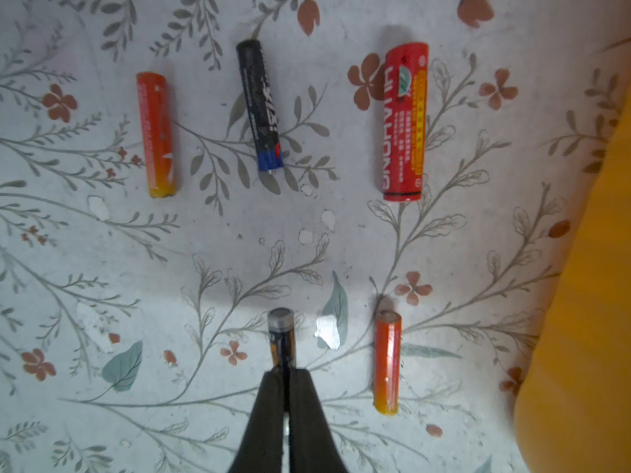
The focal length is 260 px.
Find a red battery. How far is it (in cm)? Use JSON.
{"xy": [407, 61], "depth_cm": 8.5}
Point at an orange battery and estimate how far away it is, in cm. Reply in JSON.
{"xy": [152, 82], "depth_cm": 9.9}
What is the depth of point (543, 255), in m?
0.104
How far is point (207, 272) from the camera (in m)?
0.121
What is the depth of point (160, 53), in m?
0.104
